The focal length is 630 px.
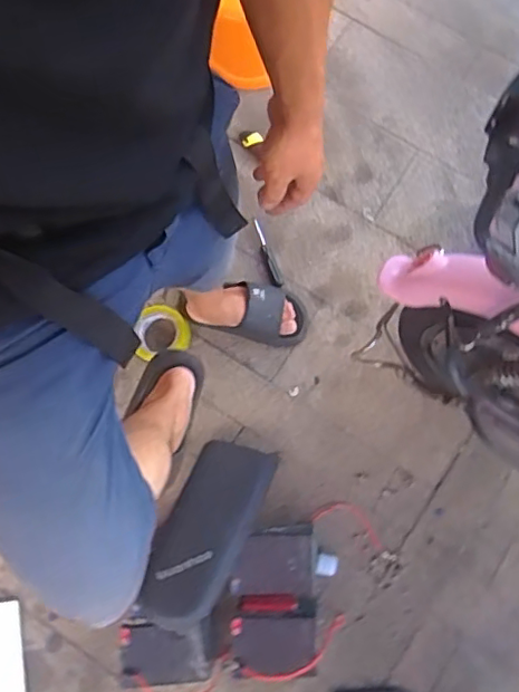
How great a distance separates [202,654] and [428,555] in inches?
17.08

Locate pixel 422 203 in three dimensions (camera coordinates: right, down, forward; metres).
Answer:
(0.351, -0.306, 1.285)

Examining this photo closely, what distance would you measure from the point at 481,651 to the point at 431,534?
21.9 centimetres

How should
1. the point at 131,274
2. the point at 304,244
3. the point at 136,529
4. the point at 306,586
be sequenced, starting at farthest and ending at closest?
the point at 304,244
the point at 306,586
the point at 136,529
the point at 131,274

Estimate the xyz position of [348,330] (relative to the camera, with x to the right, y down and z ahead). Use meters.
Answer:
(0.187, -0.036, 1.269)

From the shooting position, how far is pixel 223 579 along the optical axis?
3.579ft

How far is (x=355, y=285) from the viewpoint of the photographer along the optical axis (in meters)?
1.273

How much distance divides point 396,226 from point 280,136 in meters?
0.780

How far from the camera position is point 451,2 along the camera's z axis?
4.294 feet

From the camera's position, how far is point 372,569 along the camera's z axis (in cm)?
120.5

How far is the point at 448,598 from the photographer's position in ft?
3.904

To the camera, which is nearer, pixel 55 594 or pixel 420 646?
pixel 55 594

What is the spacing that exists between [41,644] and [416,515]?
2.355 feet

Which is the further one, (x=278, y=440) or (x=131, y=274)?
(x=278, y=440)

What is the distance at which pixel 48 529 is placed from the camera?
1.897 ft

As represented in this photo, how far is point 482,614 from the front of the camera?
1183 millimetres

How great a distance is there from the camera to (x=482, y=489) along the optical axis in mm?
1212

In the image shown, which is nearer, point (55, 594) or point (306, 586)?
point (55, 594)

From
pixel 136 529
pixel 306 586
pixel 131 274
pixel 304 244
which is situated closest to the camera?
pixel 131 274

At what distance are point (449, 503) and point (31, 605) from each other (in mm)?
790

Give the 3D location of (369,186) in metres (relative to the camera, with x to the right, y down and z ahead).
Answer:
(0.238, -0.340, 1.285)

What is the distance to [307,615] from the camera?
1134mm

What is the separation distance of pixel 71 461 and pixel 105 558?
0.332 ft
